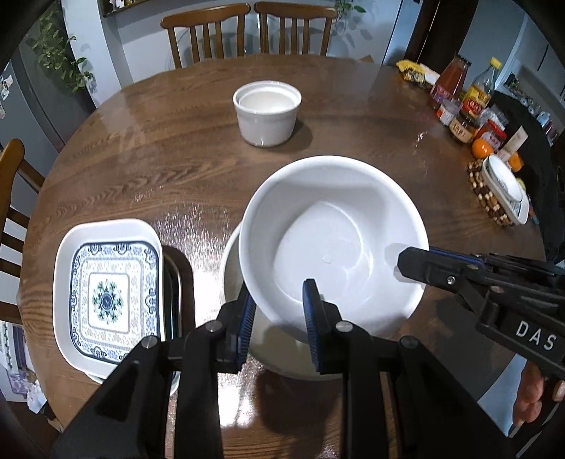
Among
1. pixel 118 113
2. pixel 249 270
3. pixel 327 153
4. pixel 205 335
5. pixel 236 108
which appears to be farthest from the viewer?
pixel 118 113

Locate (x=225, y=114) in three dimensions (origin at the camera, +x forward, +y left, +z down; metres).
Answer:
(0.303, 0.094, -0.186)

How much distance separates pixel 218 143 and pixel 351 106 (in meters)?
0.251

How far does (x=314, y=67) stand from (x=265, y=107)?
0.289m

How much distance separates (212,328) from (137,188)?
0.246 meters

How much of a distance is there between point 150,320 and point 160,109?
1.196ft

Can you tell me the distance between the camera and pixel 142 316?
0.489 ft

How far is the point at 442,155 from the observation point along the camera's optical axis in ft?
1.024

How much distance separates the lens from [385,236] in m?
0.147

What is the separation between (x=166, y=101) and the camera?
32.4 cm

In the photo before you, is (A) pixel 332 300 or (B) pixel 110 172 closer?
(A) pixel 332 300

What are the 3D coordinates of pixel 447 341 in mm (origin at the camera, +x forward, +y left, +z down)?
(174, -190, 129)

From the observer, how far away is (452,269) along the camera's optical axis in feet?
0.280

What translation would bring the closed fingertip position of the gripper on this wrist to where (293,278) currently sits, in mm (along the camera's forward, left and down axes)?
(18, -7, -2)

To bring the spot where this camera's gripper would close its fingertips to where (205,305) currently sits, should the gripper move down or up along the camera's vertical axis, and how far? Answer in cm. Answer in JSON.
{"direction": "down", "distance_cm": 3.4}

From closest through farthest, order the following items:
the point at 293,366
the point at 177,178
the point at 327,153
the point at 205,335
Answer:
the point at 205,335, the point at 293,366, the point at 177,178, the point at 327,153

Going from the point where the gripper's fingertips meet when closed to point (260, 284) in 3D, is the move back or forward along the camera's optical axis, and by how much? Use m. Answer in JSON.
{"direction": "back", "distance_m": 0.020}

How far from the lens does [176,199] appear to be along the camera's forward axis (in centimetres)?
22.9

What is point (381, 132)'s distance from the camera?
314mm

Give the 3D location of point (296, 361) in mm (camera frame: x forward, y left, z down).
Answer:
(134, -9, 92)

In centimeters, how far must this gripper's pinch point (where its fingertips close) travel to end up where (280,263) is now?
2.3

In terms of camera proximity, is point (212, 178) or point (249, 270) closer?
point (249, 270)

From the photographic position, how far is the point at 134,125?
0.293 m

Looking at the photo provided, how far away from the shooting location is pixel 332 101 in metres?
0.341

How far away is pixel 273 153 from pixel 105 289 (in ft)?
0.829

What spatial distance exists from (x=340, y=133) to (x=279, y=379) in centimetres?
32.7

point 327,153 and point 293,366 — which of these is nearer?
point 293,366
